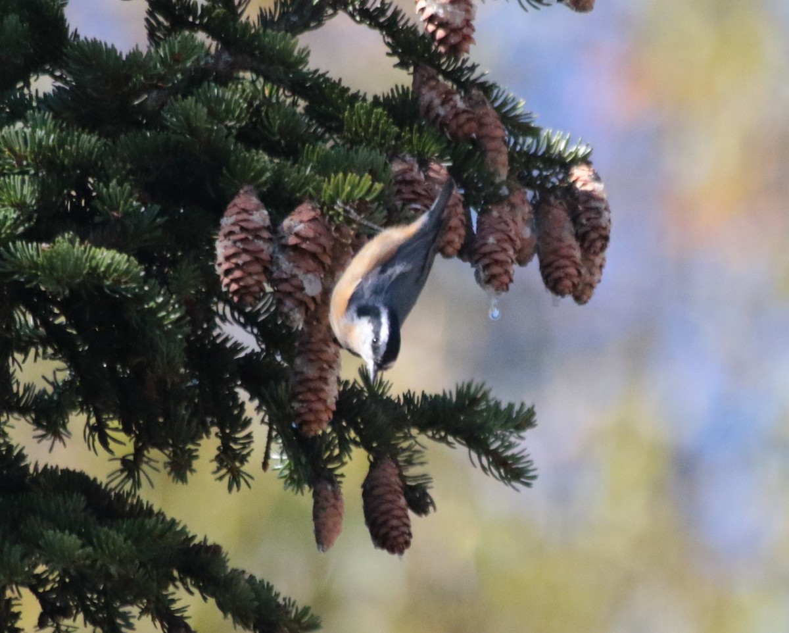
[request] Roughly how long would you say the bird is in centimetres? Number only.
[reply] 10.0
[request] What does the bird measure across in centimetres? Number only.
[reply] 3.9
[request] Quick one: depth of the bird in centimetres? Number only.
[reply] 75.3
